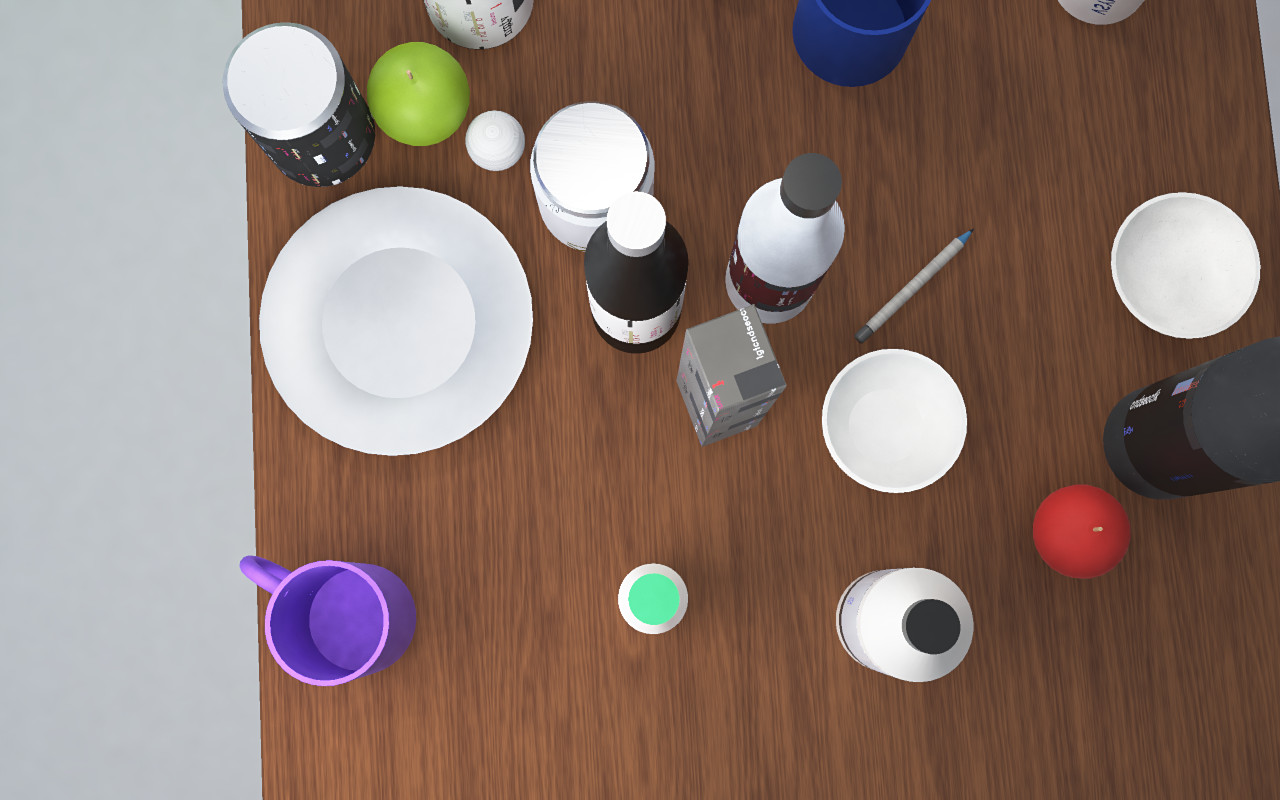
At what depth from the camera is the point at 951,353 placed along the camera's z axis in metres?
0.940

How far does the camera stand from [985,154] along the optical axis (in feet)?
3.143

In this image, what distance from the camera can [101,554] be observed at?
181.3 centimetres

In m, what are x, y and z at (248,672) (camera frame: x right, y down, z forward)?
(-0.500, 0.348, 1.794)

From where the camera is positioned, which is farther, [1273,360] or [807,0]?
[807,0]

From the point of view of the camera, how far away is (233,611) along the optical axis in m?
1.804

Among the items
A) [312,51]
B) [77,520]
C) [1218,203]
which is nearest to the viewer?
[312,51]

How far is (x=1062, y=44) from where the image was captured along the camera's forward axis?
96.8 centimetres

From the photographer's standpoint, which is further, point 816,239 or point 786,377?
point 786,377

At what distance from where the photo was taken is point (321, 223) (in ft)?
3.072

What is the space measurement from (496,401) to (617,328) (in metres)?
0.110

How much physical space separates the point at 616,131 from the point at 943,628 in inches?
13.90

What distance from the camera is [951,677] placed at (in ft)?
2.990

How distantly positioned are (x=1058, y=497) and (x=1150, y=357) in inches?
5.10

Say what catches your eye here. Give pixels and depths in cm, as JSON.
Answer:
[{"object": "mug", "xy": [334, 618], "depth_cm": 91.1}, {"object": "bottle", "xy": [905, 623], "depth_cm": 77.2}]

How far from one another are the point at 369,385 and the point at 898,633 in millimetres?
381

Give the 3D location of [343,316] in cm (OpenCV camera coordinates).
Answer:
(-19.8, -5.6, 93.8)

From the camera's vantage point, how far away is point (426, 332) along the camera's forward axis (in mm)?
937
